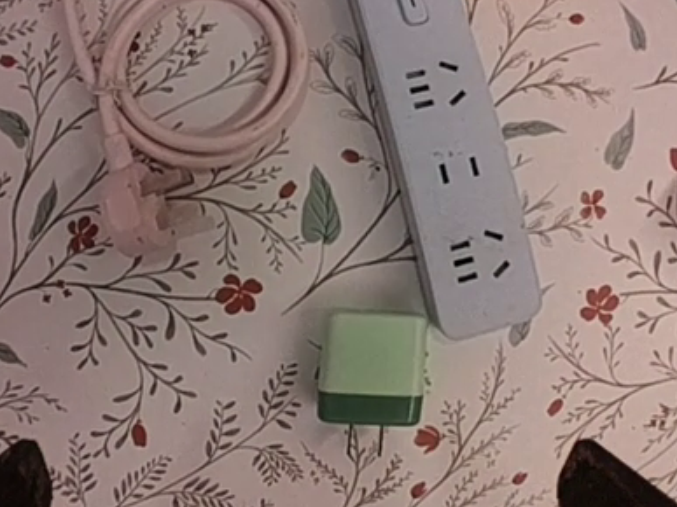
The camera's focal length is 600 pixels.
[request] The point at (x=614, y=159) is how far from the point at (x=623, y=2) in cm?
[reply] 8.3 cm
[request] i need the depth for the point at (x=562, y=23)
I need it in cm.
[reply] 25.9 cm
[request] Give me the range from the camera to the point at (x=676, y=313). I need it in cm.
[reply] 26.0 cm
[request] From where this photo was taken, how far away is the point at (x=118, y=392) in cm?
[reply] 25.0 cm
